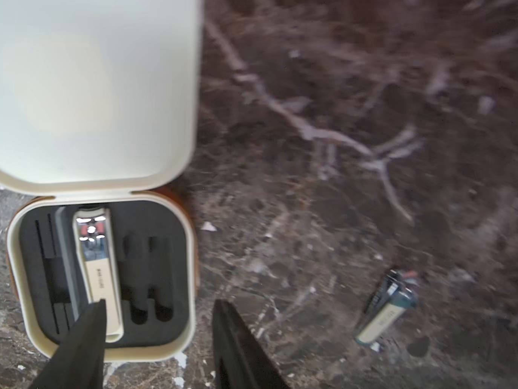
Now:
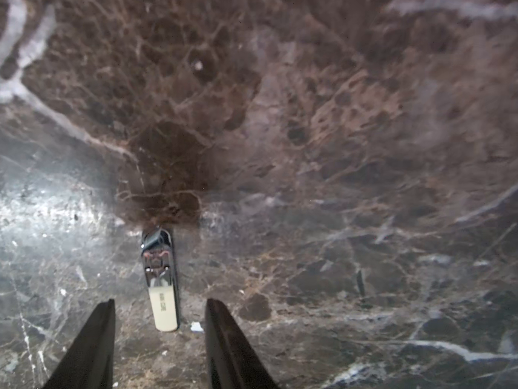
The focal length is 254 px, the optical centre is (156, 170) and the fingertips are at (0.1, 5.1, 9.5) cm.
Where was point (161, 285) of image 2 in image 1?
[393, 305]
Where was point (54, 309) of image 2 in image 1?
[298, 299]
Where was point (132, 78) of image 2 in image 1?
[437, 184]
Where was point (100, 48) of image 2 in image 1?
[432, 164]
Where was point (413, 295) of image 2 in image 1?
out of view
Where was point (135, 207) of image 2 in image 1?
[393, 252]
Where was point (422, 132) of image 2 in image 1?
out of view
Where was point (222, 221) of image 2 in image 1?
[435, 279]
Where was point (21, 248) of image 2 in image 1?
[311, 251]
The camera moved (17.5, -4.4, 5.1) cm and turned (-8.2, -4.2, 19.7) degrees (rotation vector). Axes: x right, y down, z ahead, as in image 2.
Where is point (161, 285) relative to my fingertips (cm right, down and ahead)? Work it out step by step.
Match in image 1: (393, 305)
Lens distortion: small
With the camera's turn undone = (393, 305) rotated by (8.2, 4.2, -19.7) degrees = (447, 179)
Shift in x = 447 - 161 = 286 px
Pixels from centre = 447 - 156 = 291 px
Depth = (focal length · move right - pixels from centre · move ahead) / shift = (254 · 17.5 - 291 · 5.1) / 286 = (4445 - 1484.1) / 286 = 2960.9 / 286 = 10.4 cm
Right of the camera ≈ 0.2 cm
Down from the camera ≈ 4.3 cm
Offset = (right, down, depth) - fingertips = (0.2, 4.3, 10.4) - (0.1, 5.1, 9.5) = (0.1, -0.8, 0.9) cm
Between the fingers? maybe
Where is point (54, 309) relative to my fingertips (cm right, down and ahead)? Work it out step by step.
Match in image 1: (298, 299)
Lens distortion: small
With the camera's turn undone = (298, 299) rotated by (8.2, 4.2, -19.7) degrees = (346, 205)
Shift in x = 346 - 54 = 292 px
Pixels from centre = 346 - 156 = 190 px
Depth = (focal length · move right - pixels from centre · move ahead) / shift = (254 · 17.5 - 190 · 5.1) / 292 = (4445 - 969) / 292 = 3476 / 292 = 11.9 cm
Right of the camera ≈ -4.8 cm
Down from the camera ≈ 6.0 cm
Offset = (right, down, depth) - fingertips = (-4.8, 6.0, 11.9) - (0.1, 5.1, 9.5) = (-4.9, 0.9, 2.4) cm
Between the fingers? no
